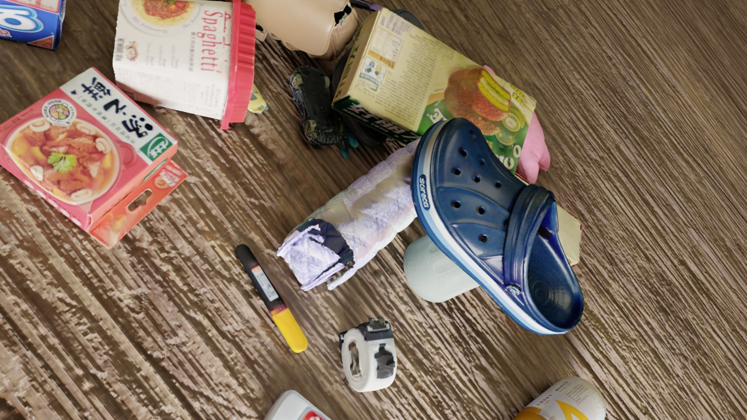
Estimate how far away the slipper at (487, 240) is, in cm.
51.9
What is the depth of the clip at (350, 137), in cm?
66.5
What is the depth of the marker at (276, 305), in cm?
53.6
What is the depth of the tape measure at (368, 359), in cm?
53.8
